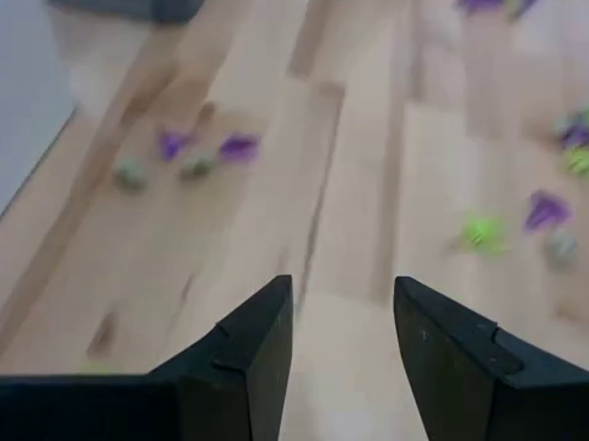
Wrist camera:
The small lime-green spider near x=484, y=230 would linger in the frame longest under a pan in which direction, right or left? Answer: right
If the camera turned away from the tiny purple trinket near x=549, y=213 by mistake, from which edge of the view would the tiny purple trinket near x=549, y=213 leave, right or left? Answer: right
